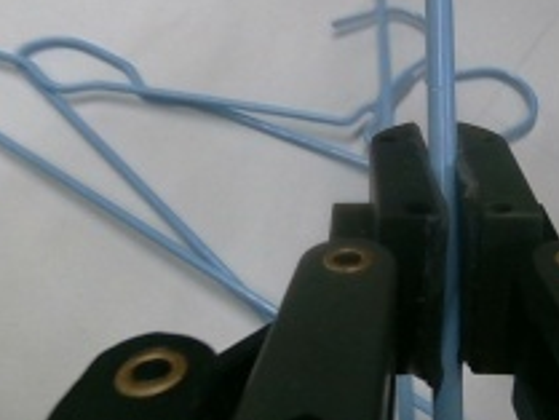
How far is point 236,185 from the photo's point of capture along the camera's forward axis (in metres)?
0.288

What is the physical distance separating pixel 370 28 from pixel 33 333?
0.768 ft

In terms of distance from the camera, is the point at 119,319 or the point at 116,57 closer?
the point at 119,319

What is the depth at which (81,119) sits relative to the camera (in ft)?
1.006

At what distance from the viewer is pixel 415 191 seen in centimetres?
9.2

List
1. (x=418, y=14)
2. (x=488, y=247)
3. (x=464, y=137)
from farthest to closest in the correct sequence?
(x=418, y=14) > (x=464, y=137) > (x=488, y=247)

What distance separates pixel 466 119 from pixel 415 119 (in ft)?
0.093

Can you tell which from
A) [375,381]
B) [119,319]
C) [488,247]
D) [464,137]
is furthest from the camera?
[119,319]

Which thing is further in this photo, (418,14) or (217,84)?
(418,14)

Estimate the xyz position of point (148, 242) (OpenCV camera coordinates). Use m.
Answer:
(-0.056, 0.015, 0.274)

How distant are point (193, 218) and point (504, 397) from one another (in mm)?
160

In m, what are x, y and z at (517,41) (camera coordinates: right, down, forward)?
(0.144, -0.103, 0.336)

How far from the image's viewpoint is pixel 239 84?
1.051ft

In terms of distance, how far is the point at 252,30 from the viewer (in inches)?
13.37

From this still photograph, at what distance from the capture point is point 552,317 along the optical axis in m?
0.068

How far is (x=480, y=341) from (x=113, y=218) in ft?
0.724

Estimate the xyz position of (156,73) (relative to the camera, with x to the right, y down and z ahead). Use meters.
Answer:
(-0.062, -0.071, 0.324)

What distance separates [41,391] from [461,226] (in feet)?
0.667

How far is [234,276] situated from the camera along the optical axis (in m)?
0.264

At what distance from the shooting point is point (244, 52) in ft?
1.089

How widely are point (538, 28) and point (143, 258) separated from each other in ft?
0.875

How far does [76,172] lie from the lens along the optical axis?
0.293 m

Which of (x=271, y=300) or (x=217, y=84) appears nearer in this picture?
(x=271, y=300)
